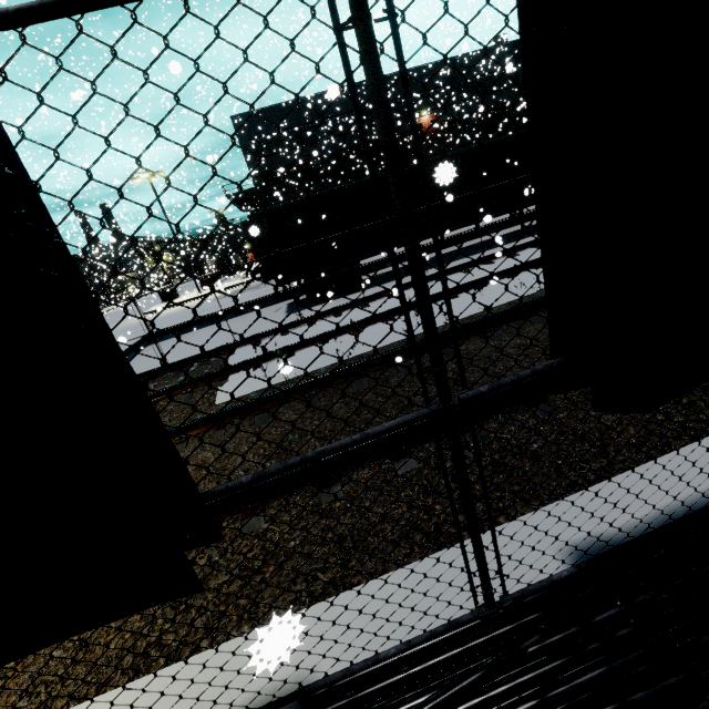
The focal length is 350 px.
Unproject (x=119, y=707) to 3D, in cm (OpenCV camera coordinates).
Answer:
(-151, 226, 227)

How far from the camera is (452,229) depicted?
14.1 meters

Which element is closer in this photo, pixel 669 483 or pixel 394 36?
pixel 394 36

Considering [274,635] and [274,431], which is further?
[274,431]

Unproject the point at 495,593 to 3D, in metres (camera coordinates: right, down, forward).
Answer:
(0.90, 1.52, 2.26)

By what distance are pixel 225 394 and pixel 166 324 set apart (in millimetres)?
14143

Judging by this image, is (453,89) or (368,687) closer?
(368,687)

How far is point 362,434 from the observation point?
1.53 m

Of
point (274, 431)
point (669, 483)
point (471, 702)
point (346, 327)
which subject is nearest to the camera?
point (471, 702)

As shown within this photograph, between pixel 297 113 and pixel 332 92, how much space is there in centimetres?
3986

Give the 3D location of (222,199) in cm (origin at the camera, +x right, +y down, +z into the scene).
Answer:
(-391, -456, 1046)

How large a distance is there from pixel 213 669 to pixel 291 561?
0.78 metres

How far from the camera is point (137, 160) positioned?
43.4 inches

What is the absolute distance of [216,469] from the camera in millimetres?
4289

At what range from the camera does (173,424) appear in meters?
6.09

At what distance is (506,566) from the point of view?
240cm

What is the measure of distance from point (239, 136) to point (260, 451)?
135ft

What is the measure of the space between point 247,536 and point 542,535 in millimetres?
2381

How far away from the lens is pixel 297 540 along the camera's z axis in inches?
117

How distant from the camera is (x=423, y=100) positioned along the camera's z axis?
39250mm

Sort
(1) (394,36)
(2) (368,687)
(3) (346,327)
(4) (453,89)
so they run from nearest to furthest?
(1) (394,36) < (2) (368,687) < (3) (346,327) < (4) (453,89)

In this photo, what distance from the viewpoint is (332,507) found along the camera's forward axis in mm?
3168

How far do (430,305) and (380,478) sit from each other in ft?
7.70
